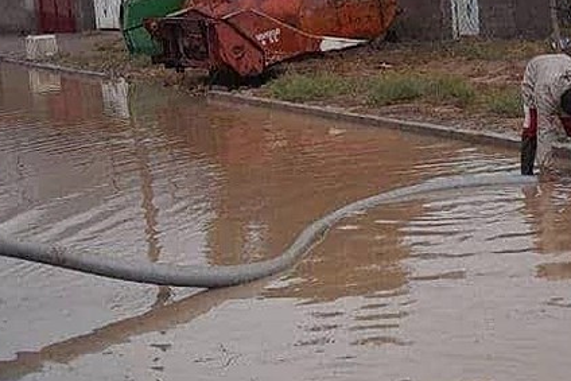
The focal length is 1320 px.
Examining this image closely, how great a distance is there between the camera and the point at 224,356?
575 centimetres

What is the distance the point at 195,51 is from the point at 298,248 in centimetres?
1114

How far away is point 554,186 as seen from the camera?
28.8 feet

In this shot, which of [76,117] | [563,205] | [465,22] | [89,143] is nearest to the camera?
[563,205]

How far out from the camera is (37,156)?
12.9m

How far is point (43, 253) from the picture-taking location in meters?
6.33

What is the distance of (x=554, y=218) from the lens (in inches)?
309

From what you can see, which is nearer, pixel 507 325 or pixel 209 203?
pixel 507 325

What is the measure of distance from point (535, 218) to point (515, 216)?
17 cm

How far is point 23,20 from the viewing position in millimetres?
44087

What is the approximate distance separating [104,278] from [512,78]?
8.54m

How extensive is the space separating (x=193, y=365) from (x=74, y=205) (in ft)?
14.9

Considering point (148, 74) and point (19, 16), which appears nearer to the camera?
point (148, 74)

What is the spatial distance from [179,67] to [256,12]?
158 cm

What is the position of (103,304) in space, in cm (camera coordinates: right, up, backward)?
(-94, -59, -685)

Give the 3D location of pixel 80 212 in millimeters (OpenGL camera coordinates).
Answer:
(-1503, -157, -9720)

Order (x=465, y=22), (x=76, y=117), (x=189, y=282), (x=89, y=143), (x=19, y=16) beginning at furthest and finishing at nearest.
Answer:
(x=19, y=16) > (x=465, y=22) > (x=76, y=117) > (x=89, y=143) > (x=189, y=282)

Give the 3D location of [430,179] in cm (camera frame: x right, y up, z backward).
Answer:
(105, 8, -958)

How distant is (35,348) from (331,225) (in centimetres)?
251

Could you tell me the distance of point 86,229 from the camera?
9.03 metres

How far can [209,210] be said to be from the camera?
9.32 meters

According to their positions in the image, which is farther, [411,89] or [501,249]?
[411,89]

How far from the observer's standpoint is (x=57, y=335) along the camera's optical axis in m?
6.32
